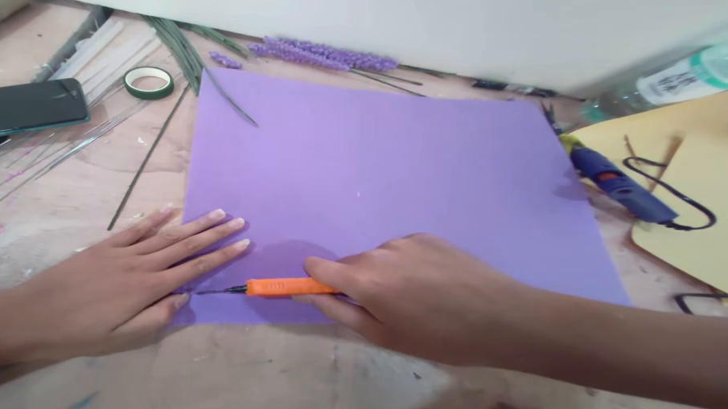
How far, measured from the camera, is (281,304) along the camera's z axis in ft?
0.659

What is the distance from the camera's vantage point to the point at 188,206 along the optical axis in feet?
0.656

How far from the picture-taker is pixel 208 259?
175mm

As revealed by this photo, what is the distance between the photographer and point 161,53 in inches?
10.51

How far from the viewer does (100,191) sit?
0.528ft

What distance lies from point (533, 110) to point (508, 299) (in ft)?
1.376

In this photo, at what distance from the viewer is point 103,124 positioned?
190mm

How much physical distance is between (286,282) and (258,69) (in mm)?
351

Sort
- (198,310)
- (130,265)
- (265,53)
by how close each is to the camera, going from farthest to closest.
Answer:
(265,53) → (198,310) → (130,265)

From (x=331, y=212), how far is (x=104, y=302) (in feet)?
0.712

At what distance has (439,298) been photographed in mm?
161

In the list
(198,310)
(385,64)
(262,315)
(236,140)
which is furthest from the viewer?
(385,64)

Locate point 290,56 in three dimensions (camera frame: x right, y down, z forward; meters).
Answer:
(-0.094, -0.260, 0.350)

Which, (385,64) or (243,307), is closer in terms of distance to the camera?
(243,307)

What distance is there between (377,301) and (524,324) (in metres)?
0.066

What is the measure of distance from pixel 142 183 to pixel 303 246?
0.581 feet

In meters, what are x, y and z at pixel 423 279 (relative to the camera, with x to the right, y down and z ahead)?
(0.029, 0.055, 0.166)

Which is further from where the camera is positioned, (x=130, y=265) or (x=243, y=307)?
(x=243, y=307)

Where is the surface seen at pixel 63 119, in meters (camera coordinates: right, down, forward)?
(-0.262, -0.112, 0.155)

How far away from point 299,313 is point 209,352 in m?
0.082

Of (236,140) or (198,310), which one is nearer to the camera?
(198,310)

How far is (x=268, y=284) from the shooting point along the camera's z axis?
0.170 m

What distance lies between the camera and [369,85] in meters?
0.395
